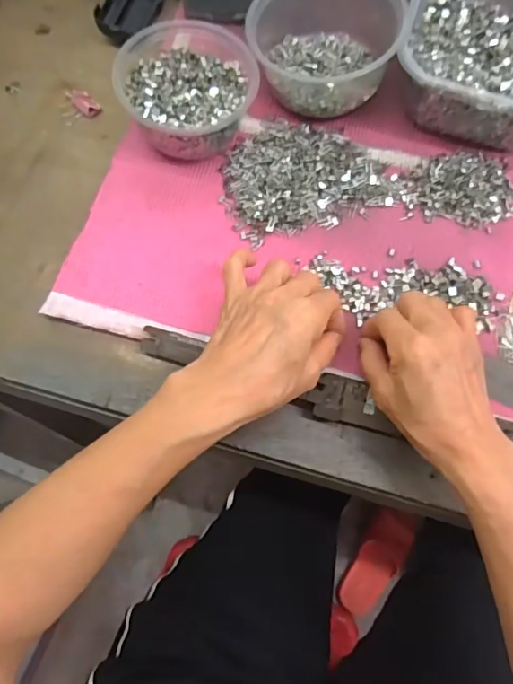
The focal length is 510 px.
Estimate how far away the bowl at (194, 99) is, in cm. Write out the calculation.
Opposite edges: (112, 86), (259, 86)
True span ≈ 12.7 cm
Span in pixels = 259 - 112 = 147 px
Distance from the camera = focal length · true span / span in pixels = 510 · 12.7 / 147 = 44.1 cm
